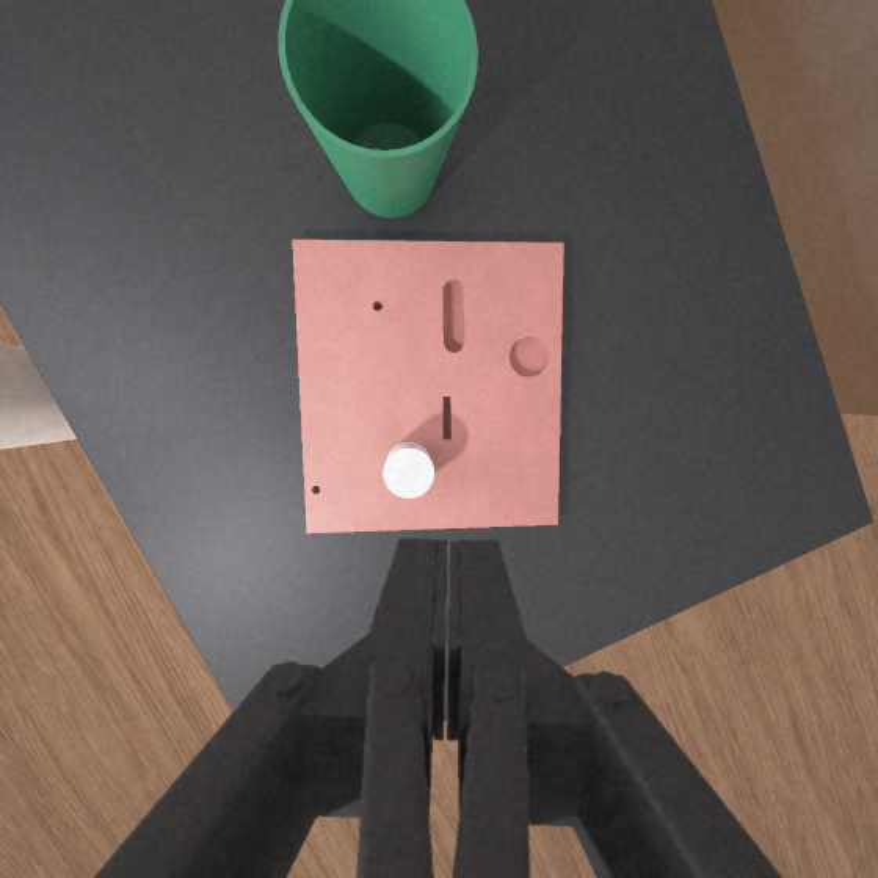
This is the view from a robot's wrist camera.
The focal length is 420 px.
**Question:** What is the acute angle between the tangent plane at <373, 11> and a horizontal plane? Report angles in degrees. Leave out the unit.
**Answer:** 82

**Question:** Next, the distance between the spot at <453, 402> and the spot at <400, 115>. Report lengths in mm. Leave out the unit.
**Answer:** 192

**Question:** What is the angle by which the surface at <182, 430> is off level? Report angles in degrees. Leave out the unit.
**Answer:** 0

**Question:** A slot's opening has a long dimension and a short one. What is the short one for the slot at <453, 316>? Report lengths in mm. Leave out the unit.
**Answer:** 15

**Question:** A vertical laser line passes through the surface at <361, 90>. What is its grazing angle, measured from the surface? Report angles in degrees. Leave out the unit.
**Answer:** 8

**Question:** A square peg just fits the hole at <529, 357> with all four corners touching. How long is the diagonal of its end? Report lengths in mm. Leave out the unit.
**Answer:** 29

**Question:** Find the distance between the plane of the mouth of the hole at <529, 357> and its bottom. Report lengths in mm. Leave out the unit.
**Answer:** 8

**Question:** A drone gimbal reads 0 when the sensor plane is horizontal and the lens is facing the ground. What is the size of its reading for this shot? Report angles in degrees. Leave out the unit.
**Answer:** 7

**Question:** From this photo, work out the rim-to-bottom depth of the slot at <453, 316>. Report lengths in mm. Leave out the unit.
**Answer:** 11

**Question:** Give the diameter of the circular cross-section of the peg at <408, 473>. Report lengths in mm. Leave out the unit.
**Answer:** 33

